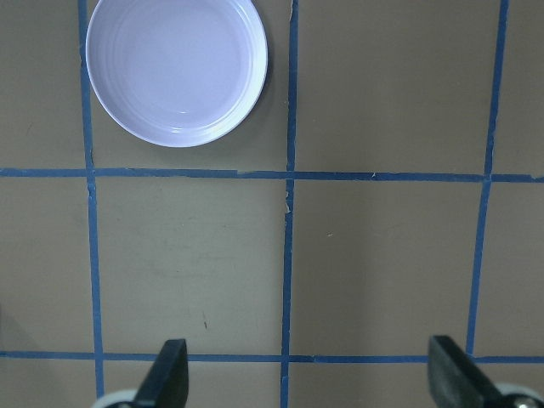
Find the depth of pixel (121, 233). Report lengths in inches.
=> 19.3 inches from the camera.
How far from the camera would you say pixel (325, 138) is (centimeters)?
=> Depth: 47.6 centimeters.
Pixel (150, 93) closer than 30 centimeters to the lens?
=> Nope.
